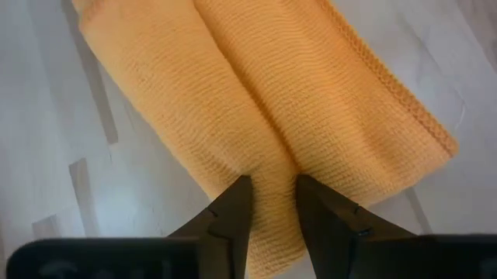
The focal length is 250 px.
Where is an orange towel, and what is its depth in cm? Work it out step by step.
Pixel: (269, 100)
Opposite edges: (167, 146), (345, 22)
Size in pixels = sqrt((345 - 167)**2 + (146 - 22)**2) = 217 px
Physical size ~ 9.7 cm
Depth = focal length * physical size / size in pixels = 250 * 9.7 / 217 = 11.2 cm
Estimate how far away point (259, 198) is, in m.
0.10
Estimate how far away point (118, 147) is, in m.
0.15
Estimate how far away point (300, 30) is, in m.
0.11
